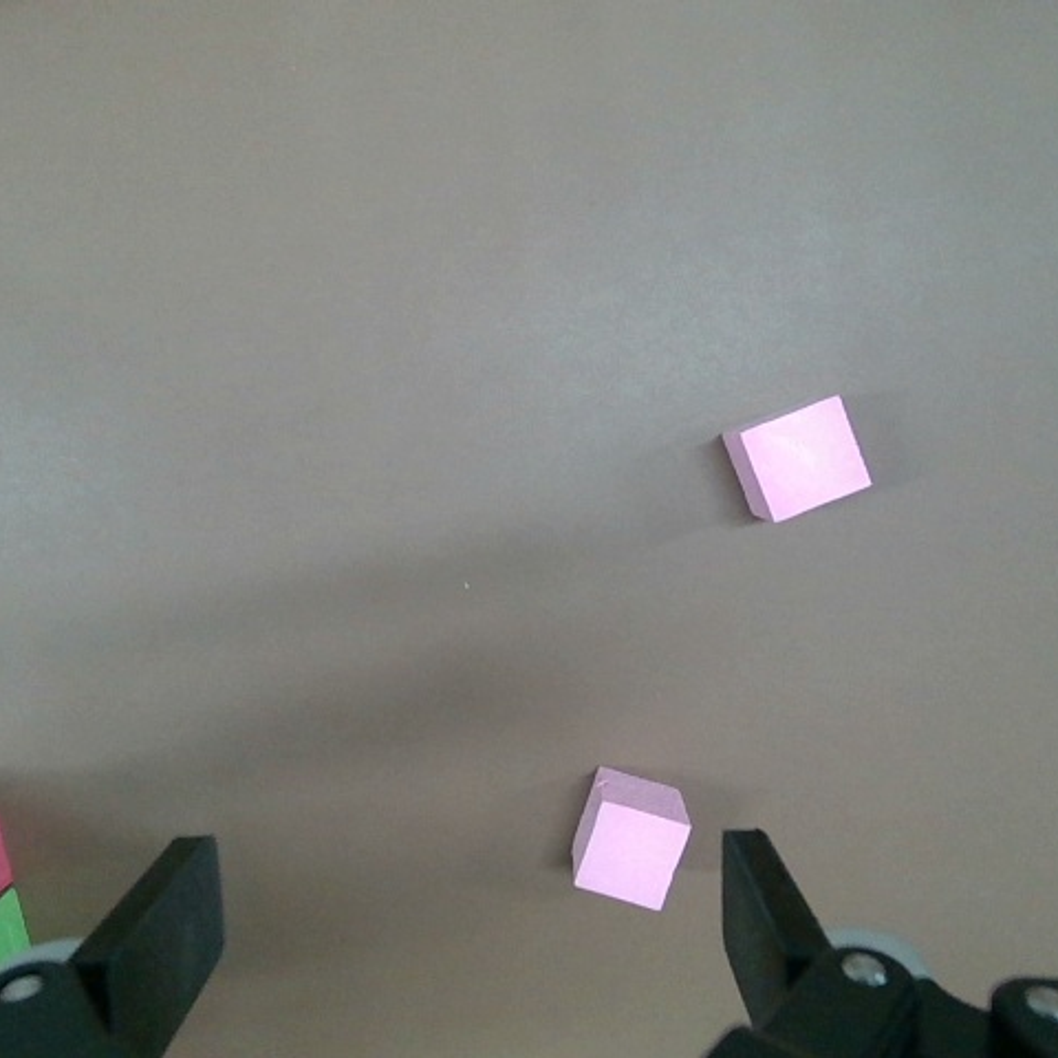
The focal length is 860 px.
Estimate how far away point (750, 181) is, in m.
0.55
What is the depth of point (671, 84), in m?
0.55
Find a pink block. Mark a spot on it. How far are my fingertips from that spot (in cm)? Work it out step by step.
Where the fingertips would meet: pixel (473, 843), depth ≈ 16.4 cm
Pink block: pixel (635, 827), depth ≈ 54.1 cm
Ahead = object depth - fingertip depth = 54.1 - 16.4 = 37.7 cm
Right of the fingertips ≈ 7.8 cm
Down from the fingertips ≈ 12.8 cm
Straight-line distance = √(ahead² + right² + down²) = √(37.7² + 7.8² + 12.8²) = 40.6 cm
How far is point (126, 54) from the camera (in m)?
0.56
